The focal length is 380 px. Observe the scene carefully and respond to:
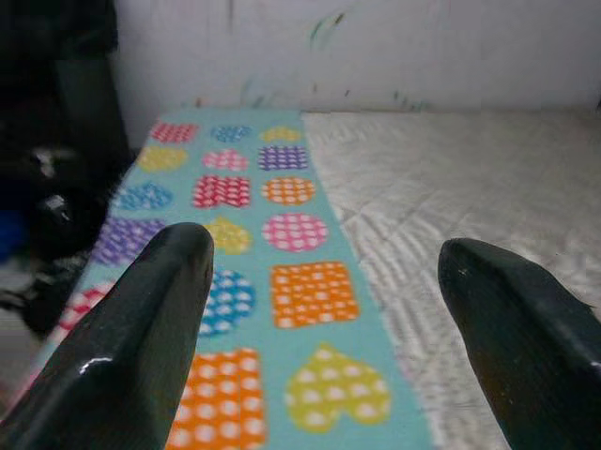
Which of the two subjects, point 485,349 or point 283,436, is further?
point 283,436

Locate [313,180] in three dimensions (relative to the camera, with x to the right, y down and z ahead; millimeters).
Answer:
(20, -104, 933)

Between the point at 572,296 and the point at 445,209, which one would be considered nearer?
the point at 572,296

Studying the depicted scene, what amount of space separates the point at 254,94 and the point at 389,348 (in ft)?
3.458

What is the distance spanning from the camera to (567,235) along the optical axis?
2.553 feet

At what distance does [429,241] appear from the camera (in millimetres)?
746

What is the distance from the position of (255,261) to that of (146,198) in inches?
12.67

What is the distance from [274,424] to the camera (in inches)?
17.31

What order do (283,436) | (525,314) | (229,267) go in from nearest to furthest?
(525,314) → (283,436) → (229,267)

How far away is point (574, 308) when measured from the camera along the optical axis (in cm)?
6.3

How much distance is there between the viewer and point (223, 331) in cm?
54.9

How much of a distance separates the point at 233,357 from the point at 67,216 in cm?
85.7

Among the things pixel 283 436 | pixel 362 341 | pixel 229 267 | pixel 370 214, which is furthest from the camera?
pixel 370 214

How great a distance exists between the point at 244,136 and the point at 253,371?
785 mm

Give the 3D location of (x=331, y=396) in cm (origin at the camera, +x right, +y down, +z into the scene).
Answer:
(3.3, 21.4, 47.0)

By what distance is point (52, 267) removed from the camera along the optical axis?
3.280 feet

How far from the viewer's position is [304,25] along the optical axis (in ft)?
4.065

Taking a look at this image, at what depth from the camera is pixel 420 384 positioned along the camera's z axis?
0.490 metres

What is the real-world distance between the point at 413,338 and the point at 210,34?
1.111m

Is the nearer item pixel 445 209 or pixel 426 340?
pixel 426 340

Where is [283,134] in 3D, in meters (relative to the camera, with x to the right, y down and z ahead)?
(-0.066, -0.269, 1.156)

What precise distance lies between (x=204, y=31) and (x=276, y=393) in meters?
1.131

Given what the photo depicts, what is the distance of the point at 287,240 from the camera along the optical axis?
0.733 metres
